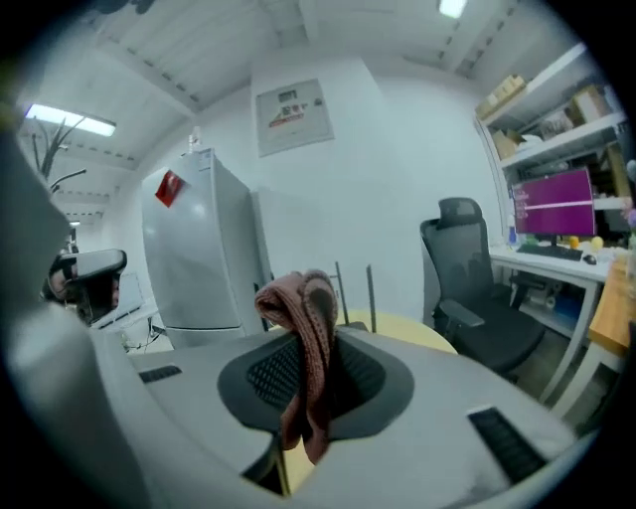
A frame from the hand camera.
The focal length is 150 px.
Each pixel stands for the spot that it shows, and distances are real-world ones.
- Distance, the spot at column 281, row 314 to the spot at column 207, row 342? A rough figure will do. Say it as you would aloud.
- eight hundred twenty-eight millimetres
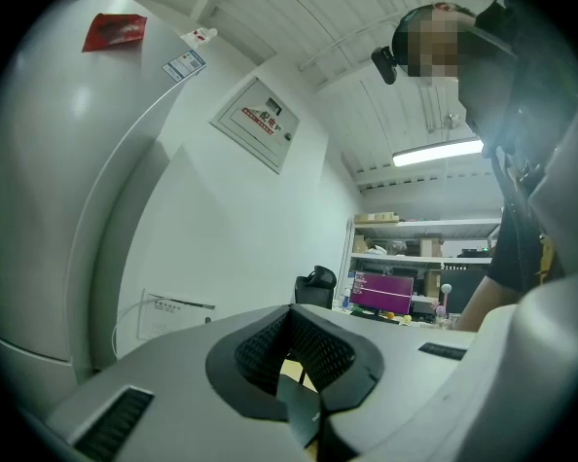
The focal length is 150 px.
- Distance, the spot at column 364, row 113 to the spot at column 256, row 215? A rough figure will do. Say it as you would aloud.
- one thousand seven hundred seventy-eight millimetres
